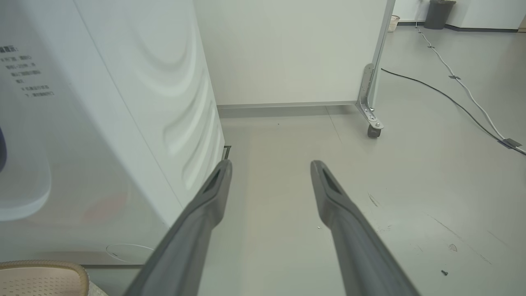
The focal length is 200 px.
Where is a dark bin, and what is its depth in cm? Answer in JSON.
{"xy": [437, 19], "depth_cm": 235.2}
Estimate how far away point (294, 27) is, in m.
0.69
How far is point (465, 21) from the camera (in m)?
2.19
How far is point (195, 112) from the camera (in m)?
0.50
